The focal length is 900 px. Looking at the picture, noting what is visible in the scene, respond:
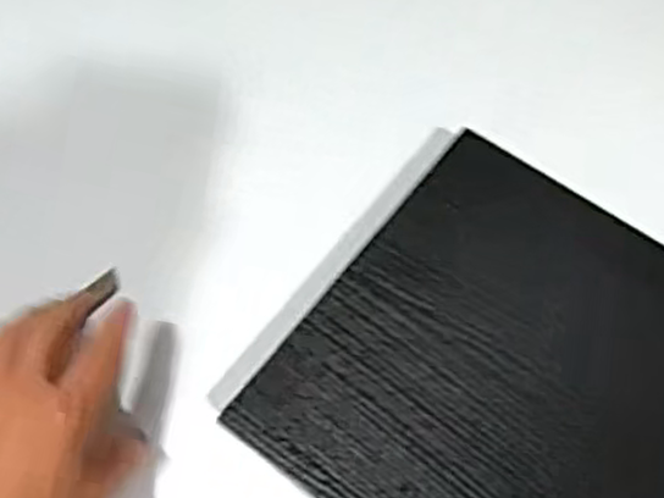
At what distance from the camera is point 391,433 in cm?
50.6

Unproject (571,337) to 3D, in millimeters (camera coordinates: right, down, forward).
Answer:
(139, 51, 524)

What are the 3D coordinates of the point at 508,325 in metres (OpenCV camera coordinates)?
(0.104, 0.045, 0.532)

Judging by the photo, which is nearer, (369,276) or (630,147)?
(369,276)

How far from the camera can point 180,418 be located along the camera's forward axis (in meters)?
0.576

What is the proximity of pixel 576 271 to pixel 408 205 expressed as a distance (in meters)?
0.112

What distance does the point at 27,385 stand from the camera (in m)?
0.485

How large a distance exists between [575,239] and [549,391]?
3.80 inches

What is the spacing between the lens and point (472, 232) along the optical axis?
1.839ft

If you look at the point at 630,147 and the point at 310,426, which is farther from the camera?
the point at 630,147

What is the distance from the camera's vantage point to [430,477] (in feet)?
1.627

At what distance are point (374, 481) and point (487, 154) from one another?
0.739 feet

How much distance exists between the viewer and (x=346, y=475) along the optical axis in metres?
0.498

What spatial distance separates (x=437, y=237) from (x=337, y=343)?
0.093 metres

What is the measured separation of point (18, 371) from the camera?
19.46 inches

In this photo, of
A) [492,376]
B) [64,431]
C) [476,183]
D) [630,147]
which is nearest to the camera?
[64,431]

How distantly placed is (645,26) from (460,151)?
0.248 meters

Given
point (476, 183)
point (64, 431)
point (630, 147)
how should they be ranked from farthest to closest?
point (630, 147) → point (476, 183) → point (64, 431)

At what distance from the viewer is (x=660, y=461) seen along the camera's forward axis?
0.490 m

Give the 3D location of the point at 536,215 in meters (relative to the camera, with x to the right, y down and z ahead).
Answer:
(0.126, -0.021, 0.559)

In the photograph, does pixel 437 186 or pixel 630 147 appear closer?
pixel 437 186

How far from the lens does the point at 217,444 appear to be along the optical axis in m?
0.570

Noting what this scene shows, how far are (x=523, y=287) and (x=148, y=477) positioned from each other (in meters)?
0.257
